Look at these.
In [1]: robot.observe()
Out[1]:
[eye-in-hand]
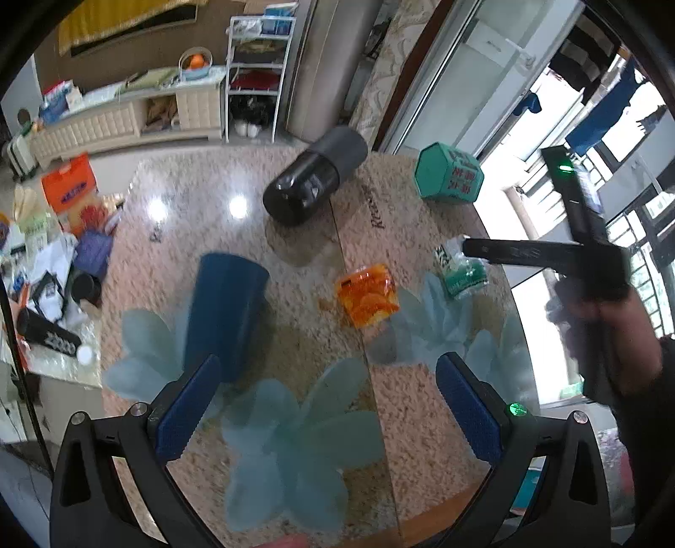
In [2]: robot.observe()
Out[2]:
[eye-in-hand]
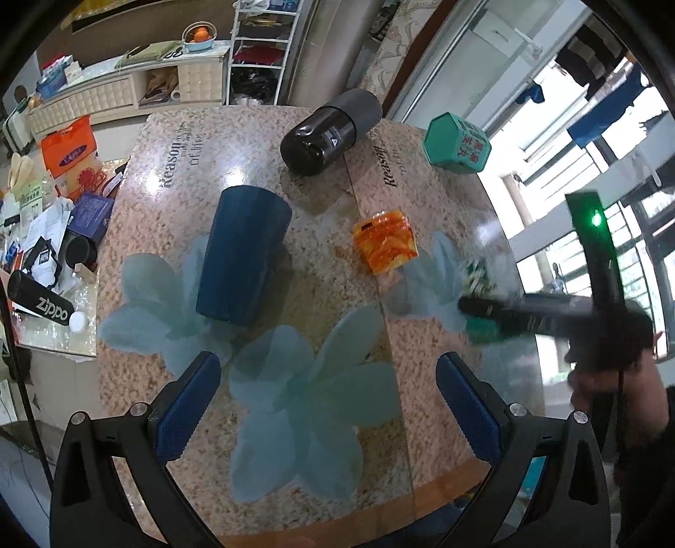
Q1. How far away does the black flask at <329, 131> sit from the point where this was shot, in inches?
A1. ~11.1 inches

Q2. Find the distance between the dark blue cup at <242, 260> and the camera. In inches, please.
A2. ~8.1 inches

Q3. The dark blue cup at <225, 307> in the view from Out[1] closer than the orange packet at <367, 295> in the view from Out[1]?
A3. yes

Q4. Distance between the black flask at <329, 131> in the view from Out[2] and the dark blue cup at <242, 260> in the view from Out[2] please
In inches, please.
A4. ~7.7 inches

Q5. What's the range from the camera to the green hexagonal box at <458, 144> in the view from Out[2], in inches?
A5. ~14.1 inches

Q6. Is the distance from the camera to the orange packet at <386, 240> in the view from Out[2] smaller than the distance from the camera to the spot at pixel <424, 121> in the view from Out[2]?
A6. yes

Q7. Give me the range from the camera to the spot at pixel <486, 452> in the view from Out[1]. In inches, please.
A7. ~2.4 inches

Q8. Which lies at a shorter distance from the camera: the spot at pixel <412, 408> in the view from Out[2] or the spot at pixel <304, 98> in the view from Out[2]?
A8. the spot at pixel <412, 408> in the view from Out[2]

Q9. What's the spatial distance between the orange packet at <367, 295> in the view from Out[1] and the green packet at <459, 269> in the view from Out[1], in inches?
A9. ~6.2 inches

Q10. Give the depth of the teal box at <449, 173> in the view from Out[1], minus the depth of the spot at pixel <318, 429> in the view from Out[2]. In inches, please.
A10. 5.4 inches

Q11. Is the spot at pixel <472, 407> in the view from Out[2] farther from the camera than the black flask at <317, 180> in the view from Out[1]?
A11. no

